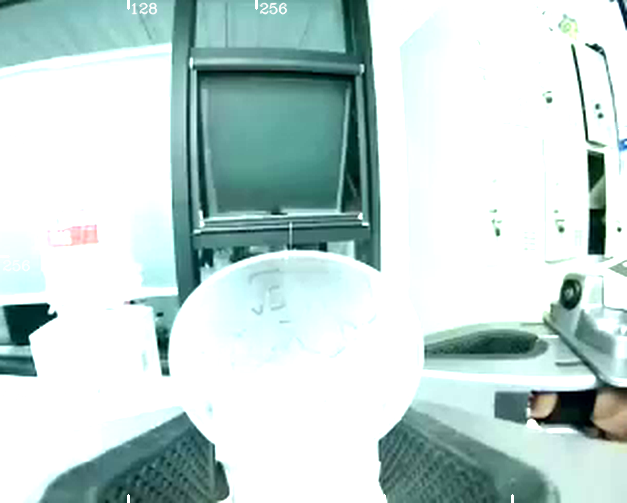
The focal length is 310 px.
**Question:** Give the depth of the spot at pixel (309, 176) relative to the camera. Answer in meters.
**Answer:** around 1.68 m

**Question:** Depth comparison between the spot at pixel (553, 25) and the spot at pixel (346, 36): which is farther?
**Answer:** the spot at pixel (346, 36)

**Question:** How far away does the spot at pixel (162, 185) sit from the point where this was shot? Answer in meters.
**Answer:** around 1.36 m

